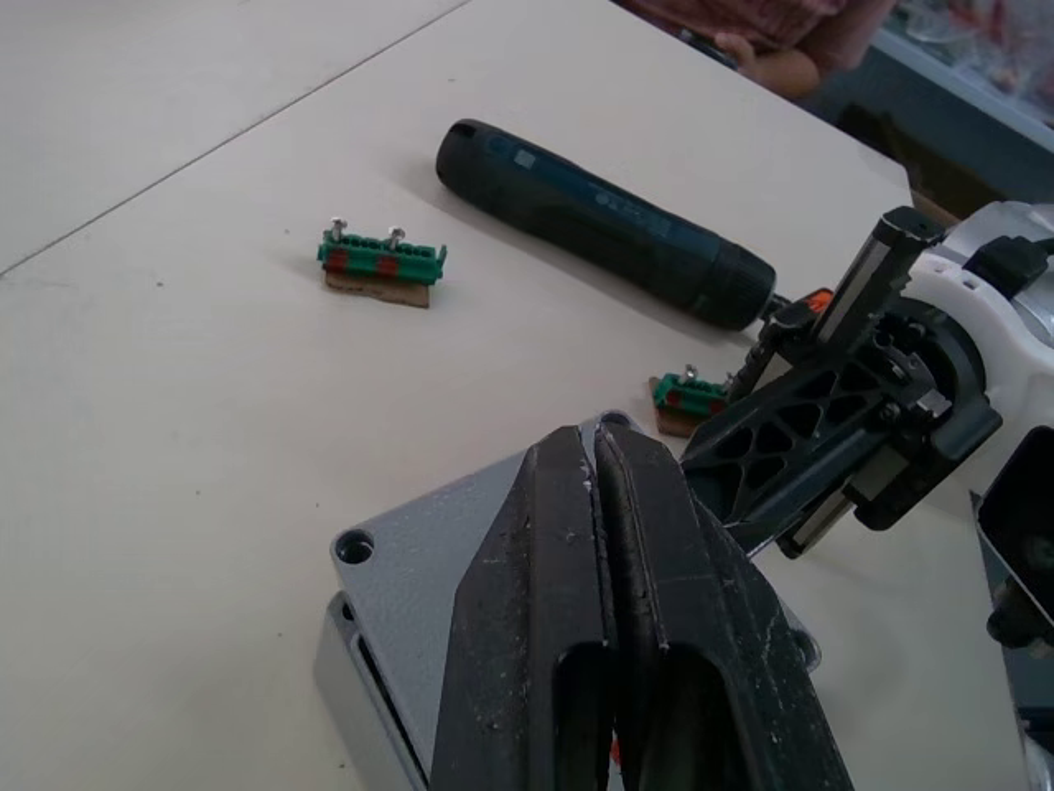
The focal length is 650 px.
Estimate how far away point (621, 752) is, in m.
0.06
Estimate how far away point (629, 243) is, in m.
0.30
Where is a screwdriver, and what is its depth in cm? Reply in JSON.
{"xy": [514, 180], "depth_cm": 29.6}
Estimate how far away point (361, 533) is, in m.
0.15
